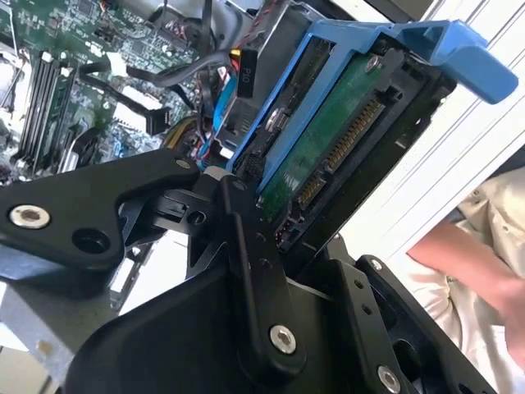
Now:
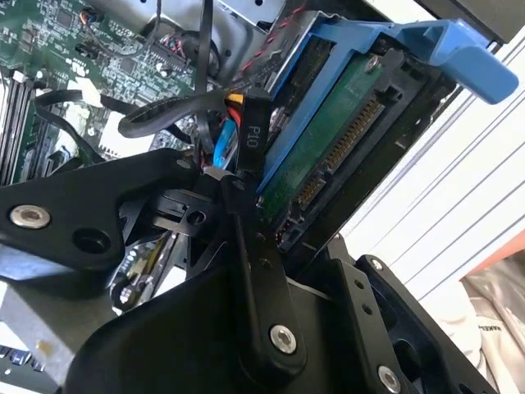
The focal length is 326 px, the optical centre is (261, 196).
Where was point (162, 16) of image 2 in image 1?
[167, 5]
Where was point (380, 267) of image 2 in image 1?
on the gripper
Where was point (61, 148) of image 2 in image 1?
[80, 119]
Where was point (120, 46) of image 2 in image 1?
[131, 31]
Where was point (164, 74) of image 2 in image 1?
[169, 54]
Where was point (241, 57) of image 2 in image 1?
[233, 40]
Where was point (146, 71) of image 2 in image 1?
[153, 52]
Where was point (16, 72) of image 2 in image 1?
[45, 53]
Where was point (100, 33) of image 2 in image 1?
[115, 19]
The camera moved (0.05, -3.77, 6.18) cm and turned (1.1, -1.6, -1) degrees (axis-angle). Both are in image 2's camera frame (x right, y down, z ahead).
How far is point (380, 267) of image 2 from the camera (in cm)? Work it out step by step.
Match in image 1: it moves with the camera, so can't triangulate
Estimated depth ≈ 11.5 cm
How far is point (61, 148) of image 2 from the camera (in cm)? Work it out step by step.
Match in image 1: (80, 119)
Lens distortion: small
With the camera's turn undone = (80, 119) rotated by (-1.1, 1.6, 1) degrees = (94, 124)
Shift in x = 94 - 61 = 33 px
Pixels from centre = 94 - 261 = -167 px
Depth = (focal length * move right - pixels from centre * move ahead) / shift = (326 * 0.05 - (-167) * 6.18) / 33 = (16.3 - (-1032.06)) / 33 = 1048.36 / 33 = 31.8 cm
